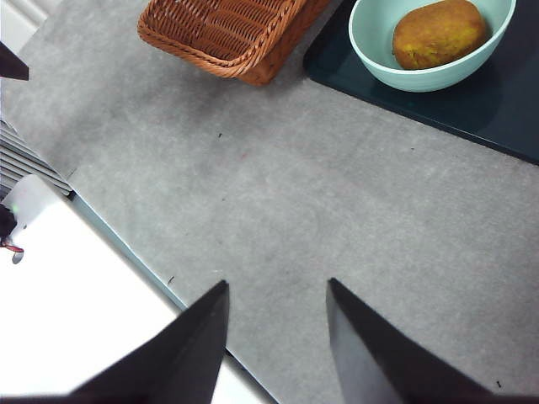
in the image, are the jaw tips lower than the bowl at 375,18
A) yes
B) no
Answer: A
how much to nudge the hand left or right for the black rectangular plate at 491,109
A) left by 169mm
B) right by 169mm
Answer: B
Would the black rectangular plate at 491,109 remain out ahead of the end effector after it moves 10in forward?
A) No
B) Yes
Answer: A
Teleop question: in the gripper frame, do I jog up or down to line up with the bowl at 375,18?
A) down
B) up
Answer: B
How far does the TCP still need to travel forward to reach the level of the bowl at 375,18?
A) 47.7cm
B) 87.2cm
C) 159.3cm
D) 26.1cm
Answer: D
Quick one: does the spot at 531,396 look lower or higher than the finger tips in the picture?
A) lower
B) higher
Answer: A
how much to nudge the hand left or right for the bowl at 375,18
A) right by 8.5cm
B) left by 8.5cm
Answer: A
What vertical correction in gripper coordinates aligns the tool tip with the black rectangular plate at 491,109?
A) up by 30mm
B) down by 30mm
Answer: A
